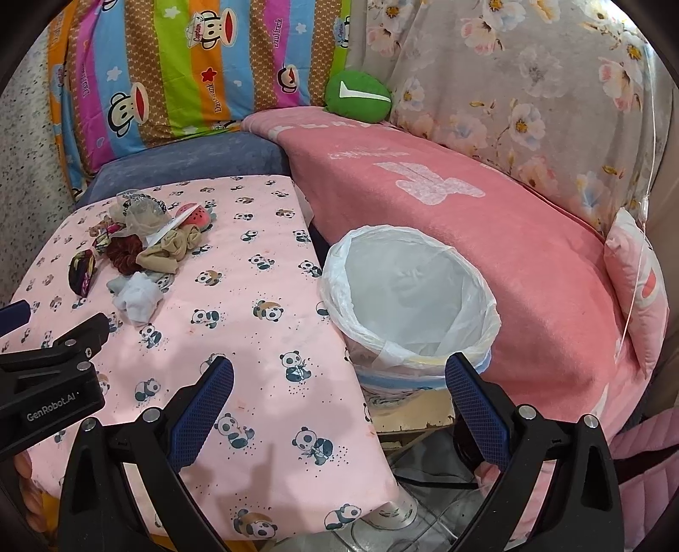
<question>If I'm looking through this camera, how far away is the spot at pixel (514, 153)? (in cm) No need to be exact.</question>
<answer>76 centimetres</answer>
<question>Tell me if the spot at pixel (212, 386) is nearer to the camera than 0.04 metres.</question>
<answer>No</answer>
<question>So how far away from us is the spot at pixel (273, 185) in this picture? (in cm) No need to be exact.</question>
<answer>56 centimetres</answer>
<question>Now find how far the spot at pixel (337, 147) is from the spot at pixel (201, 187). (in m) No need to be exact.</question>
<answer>0.39 metres</answer>
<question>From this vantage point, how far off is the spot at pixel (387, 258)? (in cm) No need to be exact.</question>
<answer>46 centimetres</answer>
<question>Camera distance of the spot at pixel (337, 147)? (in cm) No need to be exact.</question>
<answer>68 centimetres</answer>
